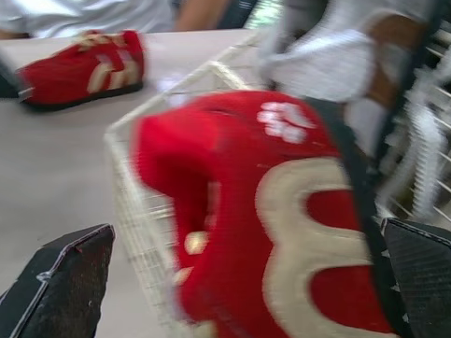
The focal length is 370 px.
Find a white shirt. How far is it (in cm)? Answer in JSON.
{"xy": [36, 2], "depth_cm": 71.6}
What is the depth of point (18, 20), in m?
0.73
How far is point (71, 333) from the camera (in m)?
0.07
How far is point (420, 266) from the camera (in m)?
0.08
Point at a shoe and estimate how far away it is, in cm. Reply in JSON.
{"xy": [101, 66], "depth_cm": 39.3}
